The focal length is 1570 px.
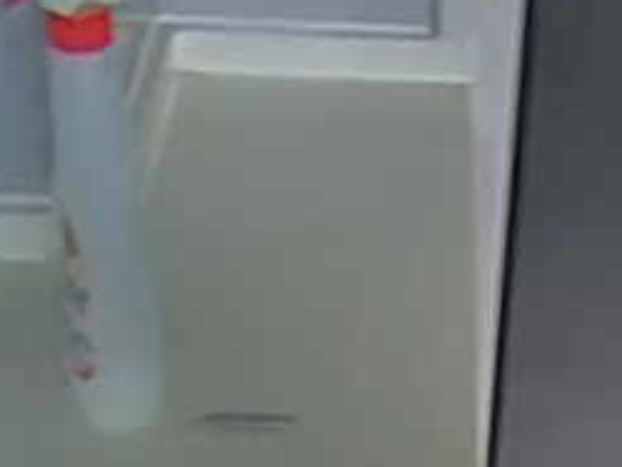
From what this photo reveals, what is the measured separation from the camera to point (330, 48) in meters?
1.268

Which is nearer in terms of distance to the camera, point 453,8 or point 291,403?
point 453,8

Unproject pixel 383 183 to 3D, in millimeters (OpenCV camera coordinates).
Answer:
(66, -45, 1433)

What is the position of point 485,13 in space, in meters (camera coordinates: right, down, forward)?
(0.148, -0.185, 1.325)

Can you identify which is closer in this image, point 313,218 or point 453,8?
point 453,8

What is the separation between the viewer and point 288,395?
5.513 ft

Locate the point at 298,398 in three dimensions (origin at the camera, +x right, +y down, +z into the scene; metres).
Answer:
(-0.013, 0.177, 1.680)

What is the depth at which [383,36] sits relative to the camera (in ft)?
4.147

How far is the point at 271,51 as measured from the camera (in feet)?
4.166

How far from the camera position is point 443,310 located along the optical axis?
1.576 meters

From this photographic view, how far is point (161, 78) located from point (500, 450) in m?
0.689

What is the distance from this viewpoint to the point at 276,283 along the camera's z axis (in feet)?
5.172

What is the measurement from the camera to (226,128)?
53.73 inches

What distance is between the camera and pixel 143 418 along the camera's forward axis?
3.114 feet

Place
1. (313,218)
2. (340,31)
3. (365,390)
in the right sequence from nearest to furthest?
(340,31) < (313,218) < (365,390)

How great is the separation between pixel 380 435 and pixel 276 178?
15.26 inches

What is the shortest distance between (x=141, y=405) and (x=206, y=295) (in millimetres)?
644

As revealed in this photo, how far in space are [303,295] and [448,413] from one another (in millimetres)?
223

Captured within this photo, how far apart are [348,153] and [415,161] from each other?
0.198 ft

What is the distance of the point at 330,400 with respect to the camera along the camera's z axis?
1.677 meters

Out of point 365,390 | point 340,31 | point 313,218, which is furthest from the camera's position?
point 365,390

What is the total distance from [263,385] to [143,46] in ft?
1.698

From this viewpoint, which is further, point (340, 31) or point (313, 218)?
point (313, 218)
